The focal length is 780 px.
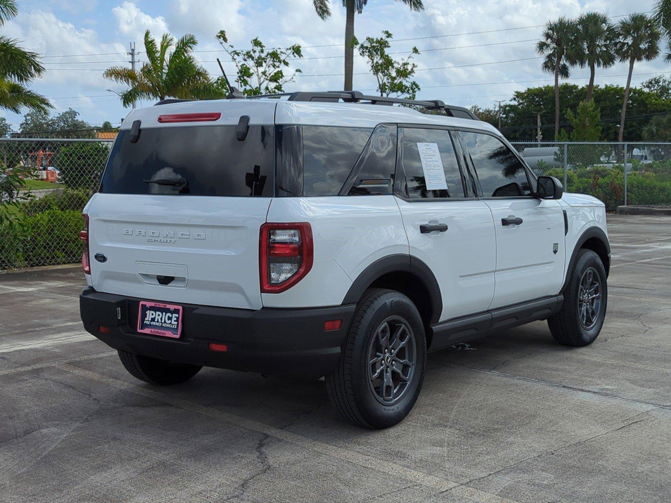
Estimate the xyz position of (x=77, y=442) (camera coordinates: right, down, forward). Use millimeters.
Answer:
(-1489, 1102, 4527)

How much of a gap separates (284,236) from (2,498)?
6.15ft

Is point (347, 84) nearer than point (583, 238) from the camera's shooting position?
No

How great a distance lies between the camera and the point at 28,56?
22047mm

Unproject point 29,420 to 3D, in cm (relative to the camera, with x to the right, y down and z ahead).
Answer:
(-192, 106, 493)

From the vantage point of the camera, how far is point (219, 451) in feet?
14.3

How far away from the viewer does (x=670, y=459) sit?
13.6 feet

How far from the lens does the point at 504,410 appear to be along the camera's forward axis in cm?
501

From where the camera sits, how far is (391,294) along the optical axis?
468 centimetres

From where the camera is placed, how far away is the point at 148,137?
4855 mm

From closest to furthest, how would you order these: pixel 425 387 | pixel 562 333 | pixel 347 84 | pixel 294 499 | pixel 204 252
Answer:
pixel 294 499 → pixel 204 252 → pixel 425 387 → pixel 562 333 → pixel 347 84

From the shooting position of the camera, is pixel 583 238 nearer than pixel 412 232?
No

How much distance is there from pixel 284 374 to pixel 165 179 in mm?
1356

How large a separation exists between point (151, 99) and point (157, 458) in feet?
85.9

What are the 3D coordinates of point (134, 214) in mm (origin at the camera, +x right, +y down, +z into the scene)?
(-1201, -219, 4688)

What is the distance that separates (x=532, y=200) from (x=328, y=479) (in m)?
3.08

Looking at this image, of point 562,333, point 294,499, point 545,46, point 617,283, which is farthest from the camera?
point 545,46

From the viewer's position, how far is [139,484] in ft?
12.8

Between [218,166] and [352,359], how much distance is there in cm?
134

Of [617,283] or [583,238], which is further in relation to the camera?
[617,283]

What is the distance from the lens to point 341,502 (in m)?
3.66

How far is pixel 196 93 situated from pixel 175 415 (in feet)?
81.4

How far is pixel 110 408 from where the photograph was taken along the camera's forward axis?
5.18 m
